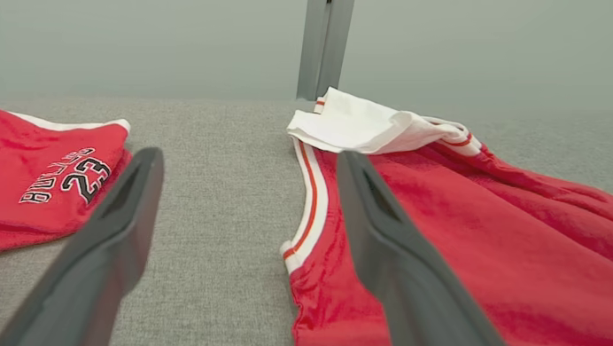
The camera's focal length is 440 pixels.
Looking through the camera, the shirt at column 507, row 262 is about 28 cm away.
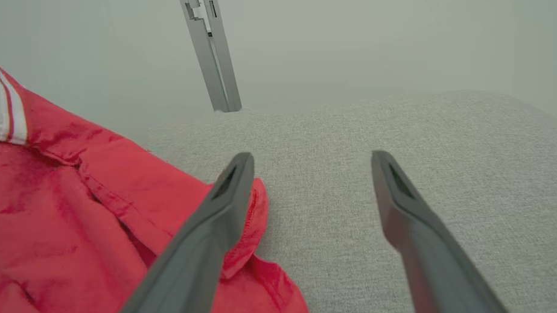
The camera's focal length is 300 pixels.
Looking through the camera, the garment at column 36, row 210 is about 26 cm away.
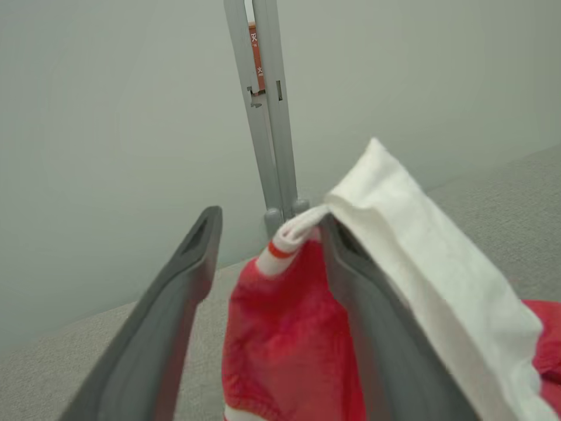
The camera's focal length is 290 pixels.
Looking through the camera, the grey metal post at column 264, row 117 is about 51 cm away.
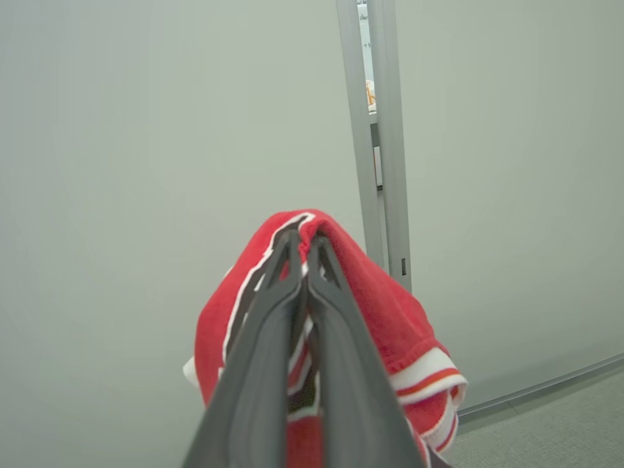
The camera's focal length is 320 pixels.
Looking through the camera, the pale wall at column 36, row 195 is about 41 cm away.
